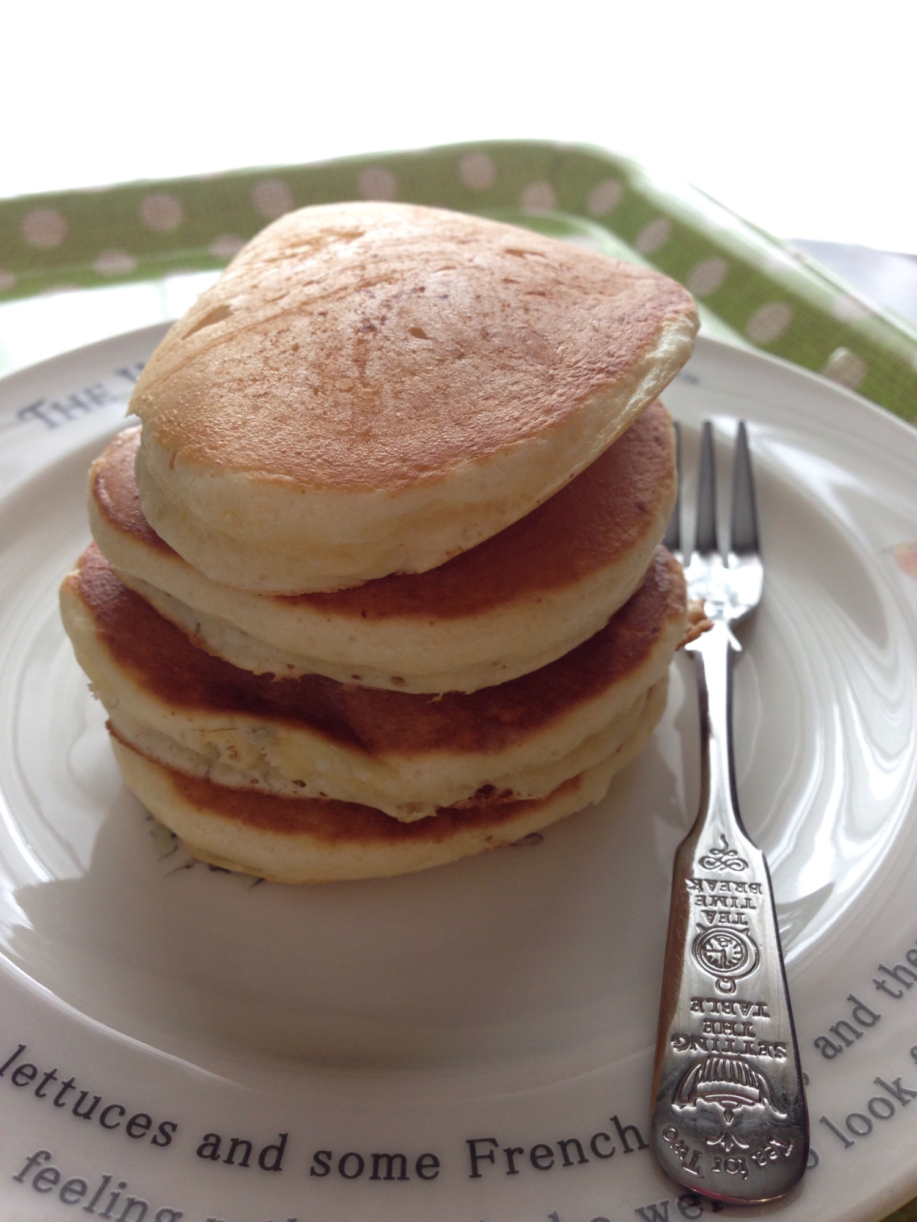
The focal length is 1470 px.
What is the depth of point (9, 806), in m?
0.244
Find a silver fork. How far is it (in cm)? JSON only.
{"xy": [726, 922], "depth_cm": 21.7}
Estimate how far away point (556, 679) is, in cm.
23.5
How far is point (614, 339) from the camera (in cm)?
22.2
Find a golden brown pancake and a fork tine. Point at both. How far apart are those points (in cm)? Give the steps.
Golden brown pancake: pixel (374, 721), depth ≈ 22.8 cm
Fork tine: pixel (743, 498), depth ≈ 30.1 cm
Gap in the image plane ≈ 8.2 cm
Depth gap = 30.1 - 22.8 = 7.3 cm
Straight-line distance = sqrt(gap in the image plane^2 + depth gap^2) = sqrt(8.2^2 + 7.3^2) = 11.0 cm
